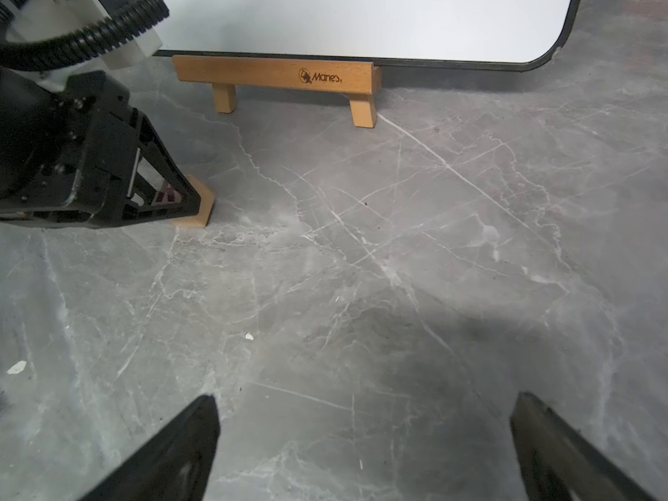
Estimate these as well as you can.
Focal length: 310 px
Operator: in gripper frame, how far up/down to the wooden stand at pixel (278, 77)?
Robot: 83 mm up
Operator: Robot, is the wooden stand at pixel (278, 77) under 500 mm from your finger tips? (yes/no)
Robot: yes
